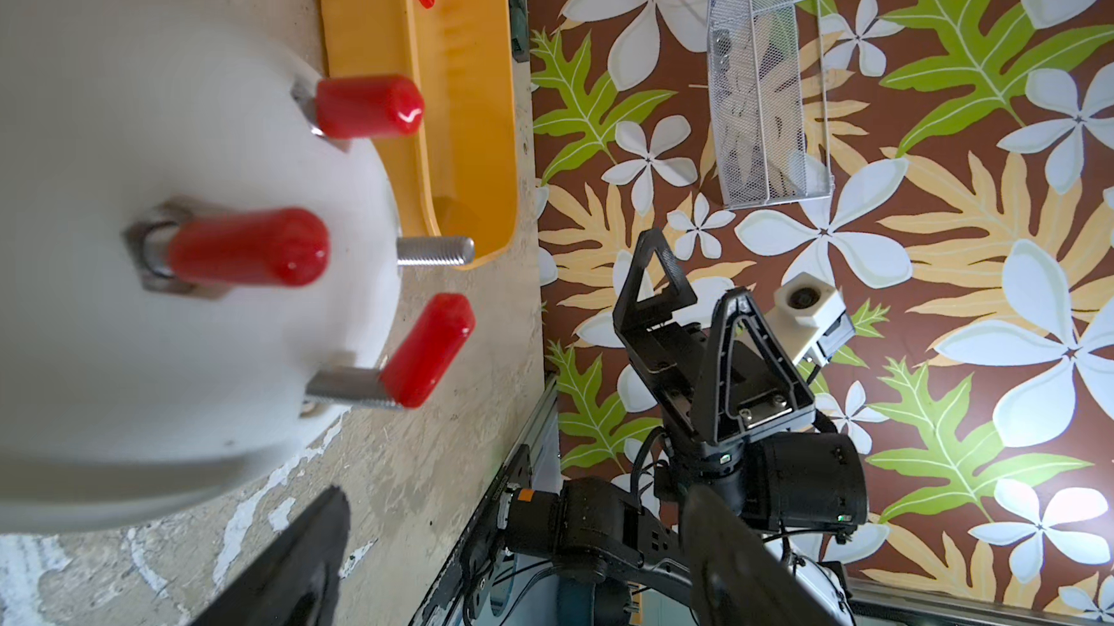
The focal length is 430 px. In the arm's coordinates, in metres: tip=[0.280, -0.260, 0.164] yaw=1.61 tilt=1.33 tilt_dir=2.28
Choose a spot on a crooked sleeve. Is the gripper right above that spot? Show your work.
Crooked sleeve: at (427, 350)
Where the gripper would land: (78, 460)
Offset right in the image ≈ -0.016 m, after correcting for the viewing angle (in raw pixels, the point is right of the landing spot)
Offset up in the image ≈ 0.034 m
Image right, in the arm's axes = (cos(yaw), sin(yaw)) = (cos(1.61), sin(1.61)) = (-0.039, 0.999)
Image up, in the arm's axes = (-sin(yaw), cos(yaw)) = (-0.999, -0.039)
Move = offset right × image right + offset up × image up = -0.016 × (-0.039, 0.999) + 0.034 × (-0.999, -0.039) = (-0.033, -0.017) m
New position = tip + move = (0.280, -0.260) + (-0.033, -0.017) = (0.247, -0.277) m
Distance to move = √((-0.033)² + (-0.017)²) = 0.037 m
Lined up (within 0.02 m)? 0.037 ≥ 0.02, so no
